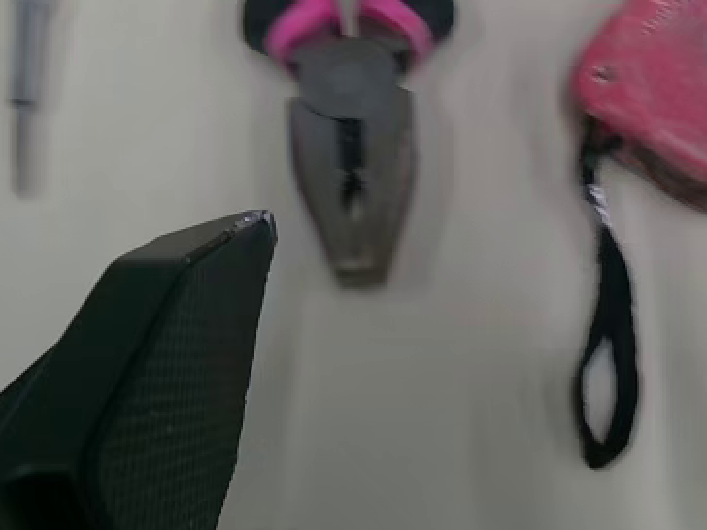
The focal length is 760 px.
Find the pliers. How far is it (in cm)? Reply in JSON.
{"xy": [352, 144], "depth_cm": 15.2}
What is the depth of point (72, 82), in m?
0.177
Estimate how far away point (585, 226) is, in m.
0.156
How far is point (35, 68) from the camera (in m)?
0.178
